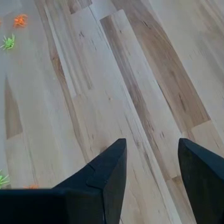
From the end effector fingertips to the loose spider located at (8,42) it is 39.6 centimeters.
